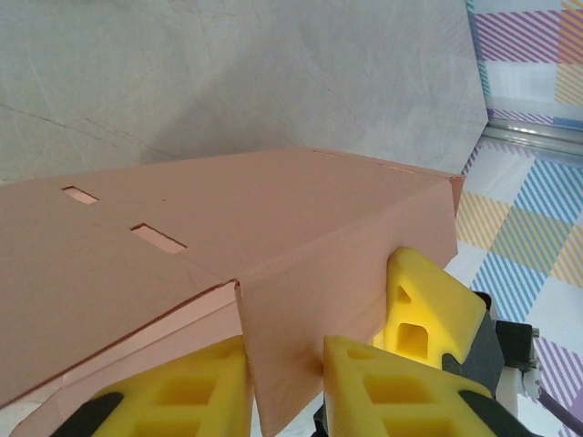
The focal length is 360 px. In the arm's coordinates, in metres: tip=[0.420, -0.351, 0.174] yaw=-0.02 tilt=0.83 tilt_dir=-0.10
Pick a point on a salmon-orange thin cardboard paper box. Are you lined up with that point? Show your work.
Salmon-orange thin cardboard paper box: at (132, 268)
Spot straight below the gripper: (289, 354)
Offset right in the picture: about -0.023 m
Offset up in the picture: about 0.027 m
Picture right, in the arm's axes = (cos(yaw), sin(yaw)) = (cos(-0.02), sin(-0.02)) = (1.000, -0.020)
Picture up, in the arm's axes = (-sin(yaw), cos(yaw)) = (0.020, 1.000)
Move = offset right * picture right + offset up * picture up = -0.023 * (1.000, -0.020) + 0.027 * (0.020, 1.000) = (-0.022, 0.027) m
Goal = tip + move = (0.420, -0.351) + (-0.022, 0.027) = (0.398, -0.324) m
Length of the move = sqrt((-0.022)^2 + 0.027^2) = 0.035 m
Lined up (within 0.02 m)? 0.035 >= 0.02, so no
